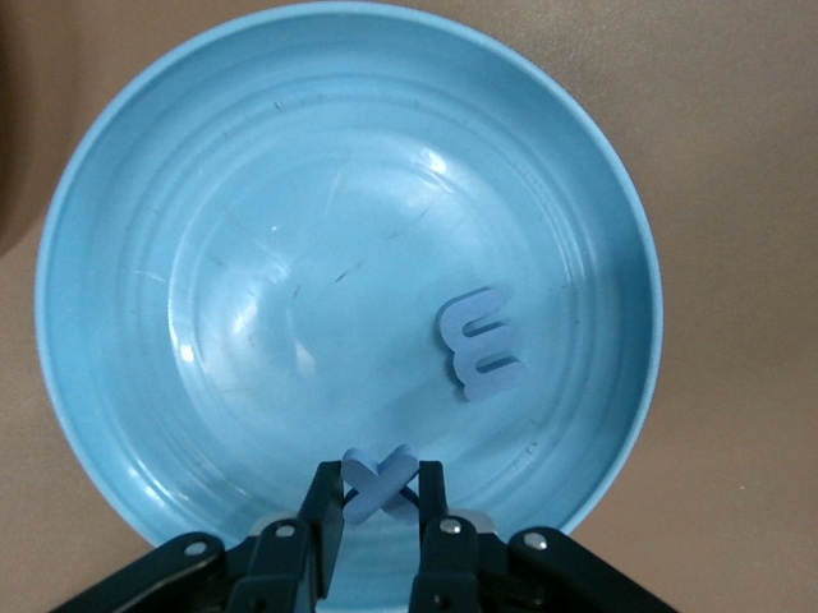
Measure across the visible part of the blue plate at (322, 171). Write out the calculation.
Real size: about 19.7 cm
Edge pixels: (38, 280), (657, 263)
Apparent size = sqrt((657 - 38)^2 + (280 - 263)^2) = 619 px
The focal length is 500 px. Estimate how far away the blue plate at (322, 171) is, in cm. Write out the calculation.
Depth = focal length * real size / apparent size = 500 * 19.7 / 619 = 15.9 cm
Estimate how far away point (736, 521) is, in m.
0.20
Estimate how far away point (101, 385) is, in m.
0.17
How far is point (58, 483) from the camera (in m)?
0.20
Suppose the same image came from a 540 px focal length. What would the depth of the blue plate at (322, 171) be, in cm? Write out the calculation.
Depth = focal length * real size / apparent size = 540 * 19.7 / 619 = 17.2 cm
